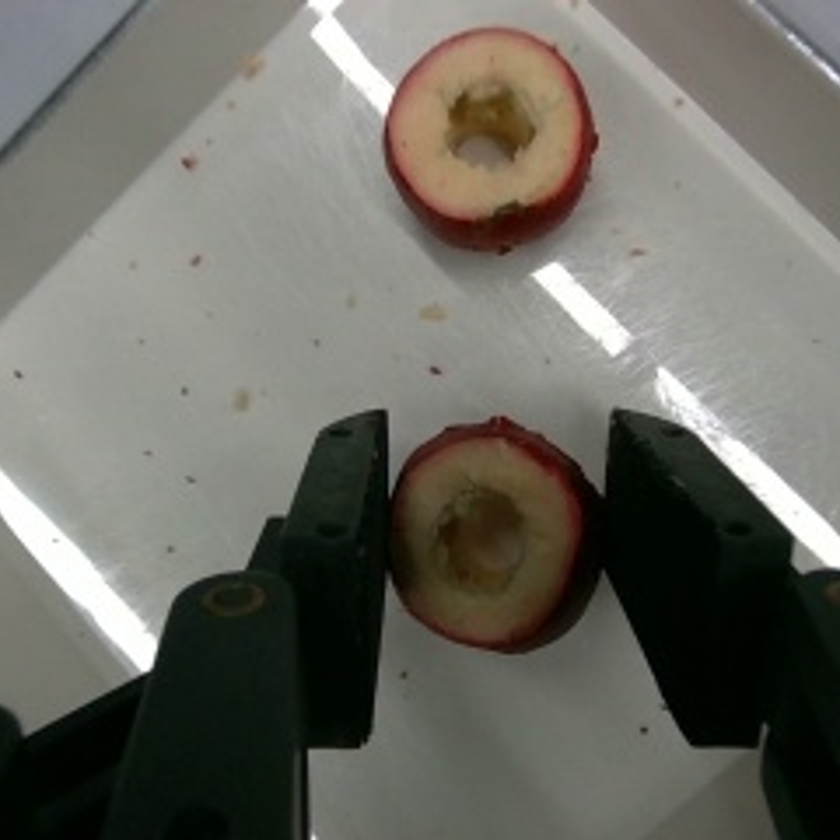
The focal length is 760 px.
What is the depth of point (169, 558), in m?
0.13
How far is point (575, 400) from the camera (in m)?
0.12
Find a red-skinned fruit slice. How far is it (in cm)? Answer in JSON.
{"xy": [488, 131], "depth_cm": 11.1}
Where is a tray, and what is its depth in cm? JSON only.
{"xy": [180, 292], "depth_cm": 12.8}
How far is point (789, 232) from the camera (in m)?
0.11
